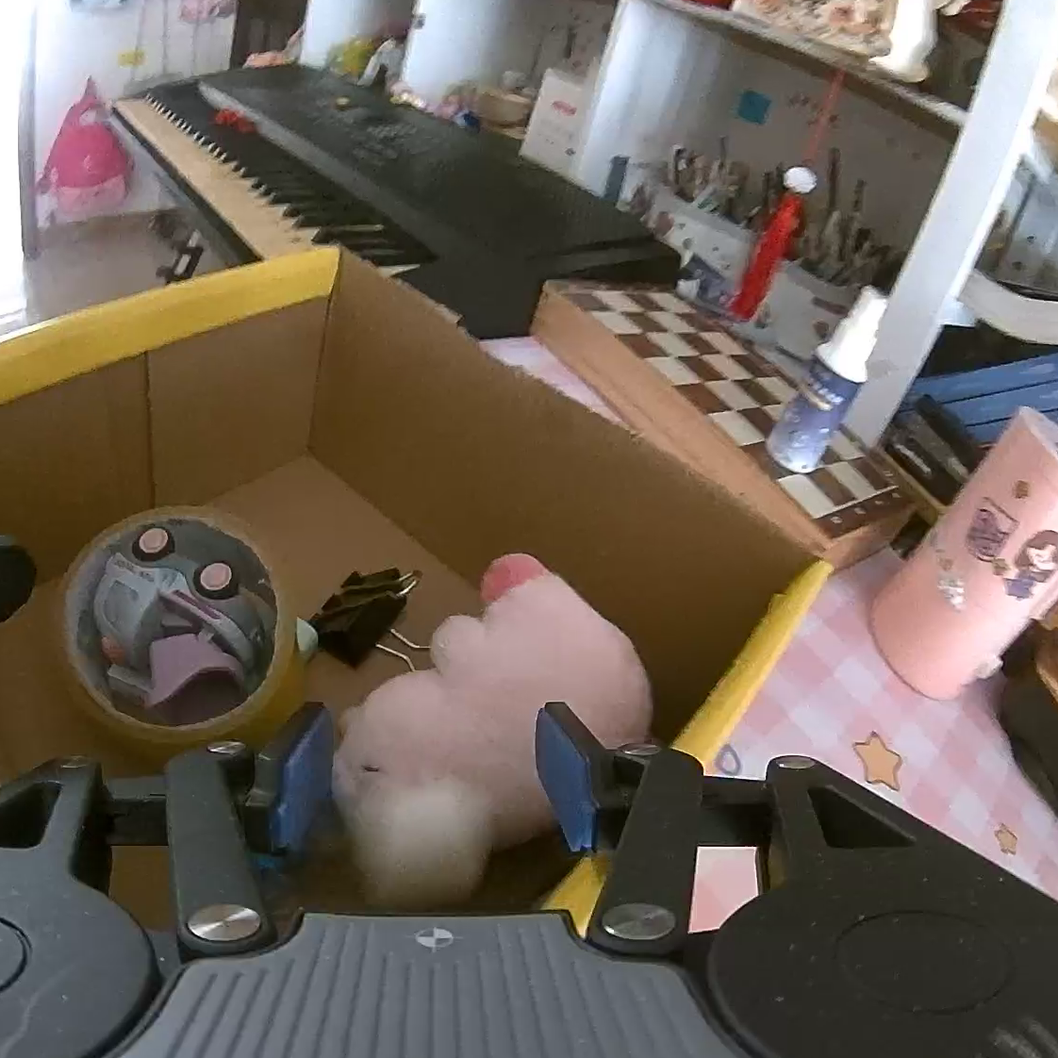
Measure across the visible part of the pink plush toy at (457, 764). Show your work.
Real span ≈ 10.4 cm
Endpoints: (360, 865), (602, 617)
Span in pixels = √((602 - 360)² + (865 - 617)²) = 347 px
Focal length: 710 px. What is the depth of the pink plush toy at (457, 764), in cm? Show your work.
Depth = focal length · real span / span in pixels = 710 · 10.4 / 347 = 21.3 cm
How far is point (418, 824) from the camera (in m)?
0.186
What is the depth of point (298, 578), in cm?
30.6
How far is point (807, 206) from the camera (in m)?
0.602
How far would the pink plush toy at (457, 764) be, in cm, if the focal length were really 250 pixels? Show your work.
Depth = focal length · real span / span in pixels = 250 · 10.4 / 347 = 7.5 cm
